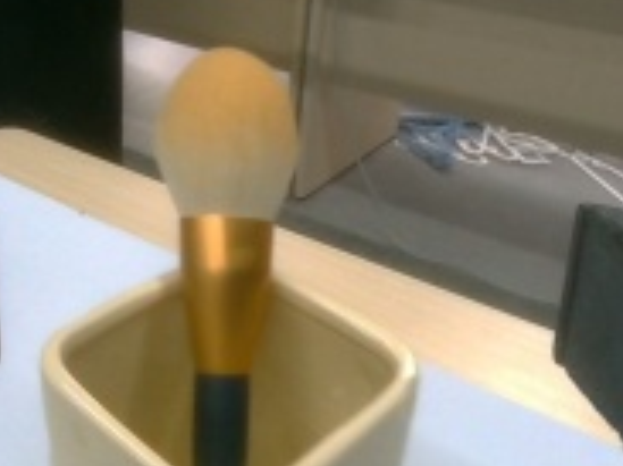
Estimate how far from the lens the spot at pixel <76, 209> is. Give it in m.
0.508 metres
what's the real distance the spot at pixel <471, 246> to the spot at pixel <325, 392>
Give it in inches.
63.5 inches
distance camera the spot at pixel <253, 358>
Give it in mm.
223 millimetres
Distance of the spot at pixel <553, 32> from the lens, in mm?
1437 millimetres
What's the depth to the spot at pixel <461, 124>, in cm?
241.4 centimetres
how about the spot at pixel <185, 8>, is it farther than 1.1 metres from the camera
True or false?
true
